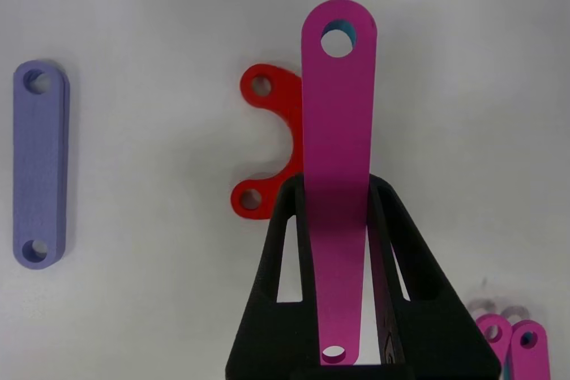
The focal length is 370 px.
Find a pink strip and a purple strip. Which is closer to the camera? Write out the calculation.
Pink strip: at (338, 142), depth ≈ 11.2 cm
Purple strip: at (39, 165), depth ≈ 15.5 cm
Compare the depths: 11.2 < 15.5
Answer: pink strip
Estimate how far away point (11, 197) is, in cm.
16.3
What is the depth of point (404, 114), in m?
0.177
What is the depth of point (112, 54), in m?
0.161
